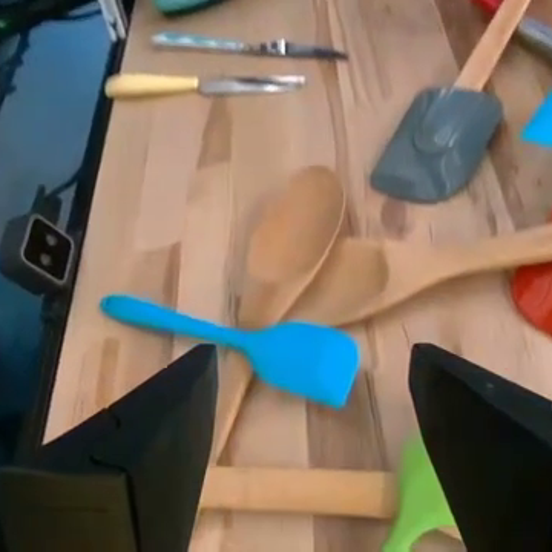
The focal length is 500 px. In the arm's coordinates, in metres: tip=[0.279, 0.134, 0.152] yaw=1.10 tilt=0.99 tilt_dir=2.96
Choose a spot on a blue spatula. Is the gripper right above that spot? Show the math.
Blue spatula: pixel (252, 345)
Going straight down, the gripper lands at: (435, 485)
Offset right in the image ≈ -0.086 m
Offset up in the image ≈ 0.076 m
Image right, in the arm's axes = (cos(yaw), sin(yaw)) = (cos(1.10), sin(1.10)) = (0.454, 0.891)
Image up, in the arm's axes = (-sin(yaw), cos(yaw)) = (-0.891, 0.454)
Move = offset right * image right + offset up * image up = -0.086 * (0.454, 0.891) + 0.076 * (-0.891, 0.454) = (-0.107, -0.042) m
Goal = tip + move = (0.279, 0.134) + (-0.107, -0.042) = (0.172, 0.092) m
Distance to move = sqrt((-0.107)^2 + (-0.042)^2) = 0.115 m
Lined up (within 0.02 m)? 0.115 >= 0.02, so no
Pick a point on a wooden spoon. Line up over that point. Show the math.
Wooden spoon: pixel (285, 244)
Going straight down, the gripper lands at: (435, 485)
Offset right in the image ≈ -0.067 m
Offset up in the image ≈ 0.147 m
Image right, in the arm's axes = (cos(yaw), sin(yaw)) = (cos(1.10), sin(1.10)) = (0.454, 0.891)
Image up, in the arm's axes = (-sin(yaw), cos(yaw)) = (-0.891, 0.454)
Move = offset right * image right + offset up * image up = -0.067 * (0.454, 0.891) + 0.147 * (-0.891, 0.454) = (-0.161, 0.007) m
Goal = tip + move = (0.279, 0.134) + (-0.161, 0.007) = (0.118, 0.141) m
Distance to move = sqrt((-0.161)^2 + 0.007^2) = 0.161 m
Lined up before moving (within 0.02 m)? 0.161 >= 0.02, so no
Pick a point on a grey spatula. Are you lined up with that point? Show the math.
Grey spatula: pixel (436, 138)
Going straight down, the gripper lands at: (435, 485)
Offset right in the image ≈ 0.037 m
Offset up in the image ≈ 0.205 m
Image right, in the arm's axes = (cos(yaw), sin(yaw)) = (cos(1.10), sin(1.10)) = (0.454, 0.891)
Image up, in the arm's axes = (-sin(yaw), cos(yaw)) = (-0.891, 0.454)
Move = offset right * image right + offset up * image up = 0.037 * (0.454, 0.891) + 0.205 * (-0.891, 0.454) = (-0.166, 0.126) m
Goal = tip + move = (0.279, 0.134) + (-0.166, 0.126) = (0.113, 0.260) m
Distance to move = sqrt((-0.166)^2 + 0.126^2) = 0.208 m
Lined up (within 0.02 m)? 0.208 >= 0.02, so no
